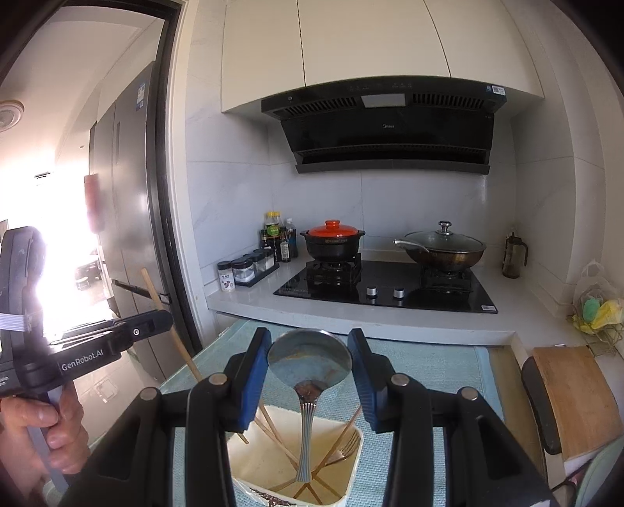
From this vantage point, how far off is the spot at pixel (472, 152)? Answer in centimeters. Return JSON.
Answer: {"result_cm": 71}
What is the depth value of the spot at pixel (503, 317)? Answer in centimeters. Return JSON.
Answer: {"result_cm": 52}
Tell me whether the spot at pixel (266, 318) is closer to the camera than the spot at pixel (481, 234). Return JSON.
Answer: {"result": true}
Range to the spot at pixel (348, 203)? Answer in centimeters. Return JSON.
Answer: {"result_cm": 110}
